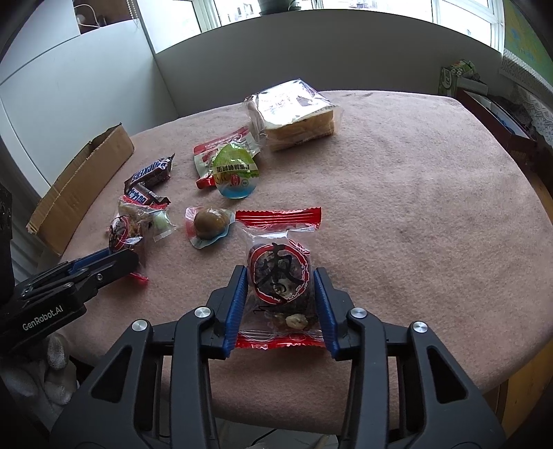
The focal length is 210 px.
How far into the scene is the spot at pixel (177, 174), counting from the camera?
24.0 centimetres.

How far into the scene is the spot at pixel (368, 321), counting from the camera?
7.0 centimetres.

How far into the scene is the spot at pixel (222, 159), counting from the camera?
17.9 centimetres.

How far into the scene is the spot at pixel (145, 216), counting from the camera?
16.9 centimetres.

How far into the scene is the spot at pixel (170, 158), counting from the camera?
24.6 centimetres.

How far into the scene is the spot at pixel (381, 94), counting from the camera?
28.8 centimetres.

